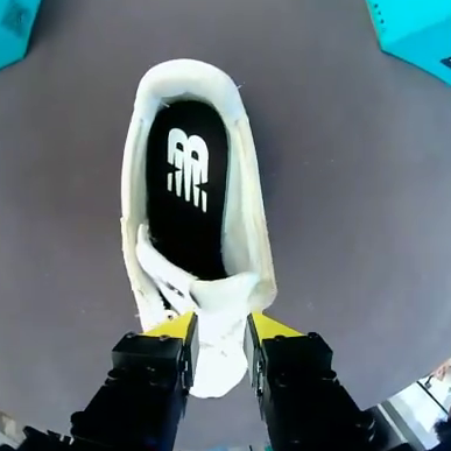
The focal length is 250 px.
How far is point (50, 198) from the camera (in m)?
0.197
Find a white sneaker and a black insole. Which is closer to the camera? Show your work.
White sneaker: at (197, 249), depth: about 18.6 cm
Black insole: at (187, 146), depth: about 16.5 cm
Depths: 16.5 < 18.6
Answer: black insole
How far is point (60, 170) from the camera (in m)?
0.193
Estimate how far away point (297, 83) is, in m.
0.200
